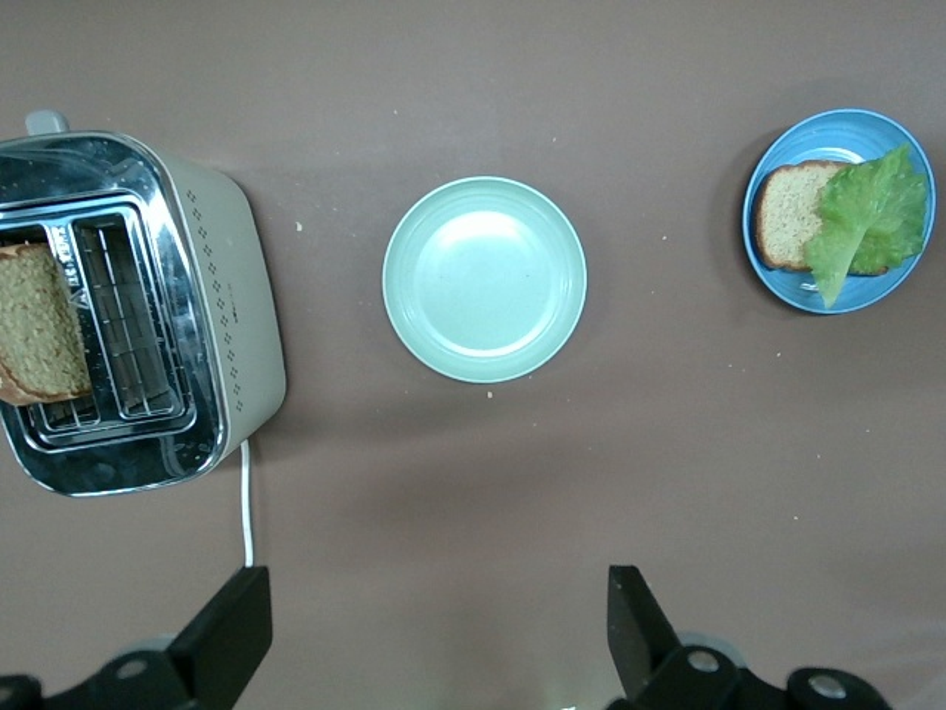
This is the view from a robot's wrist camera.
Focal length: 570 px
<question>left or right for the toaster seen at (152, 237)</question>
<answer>left</answer>
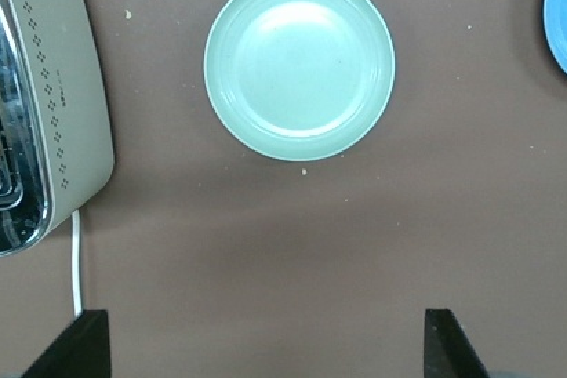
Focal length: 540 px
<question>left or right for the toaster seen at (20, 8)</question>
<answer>left</answer>
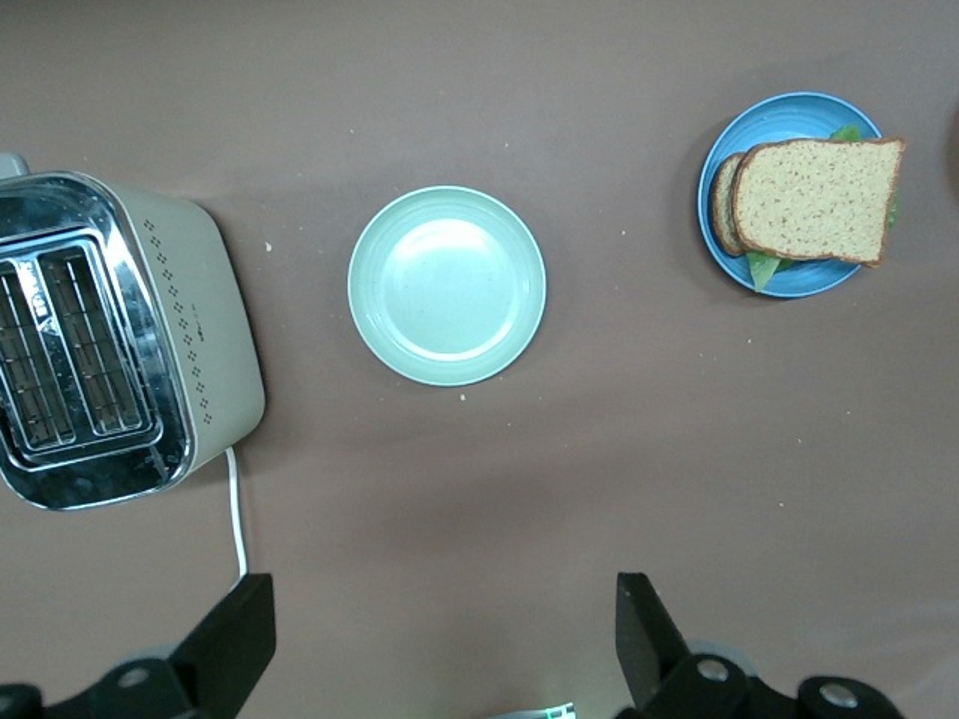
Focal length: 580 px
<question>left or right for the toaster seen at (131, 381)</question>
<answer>left</answer>
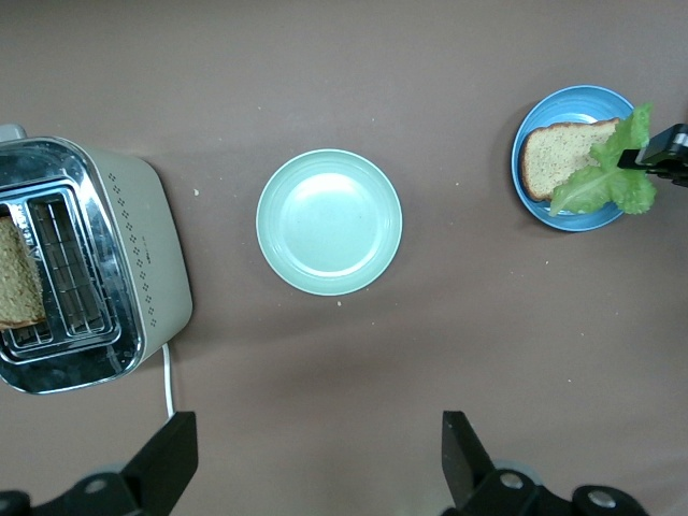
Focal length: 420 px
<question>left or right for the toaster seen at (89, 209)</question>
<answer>left</answer>
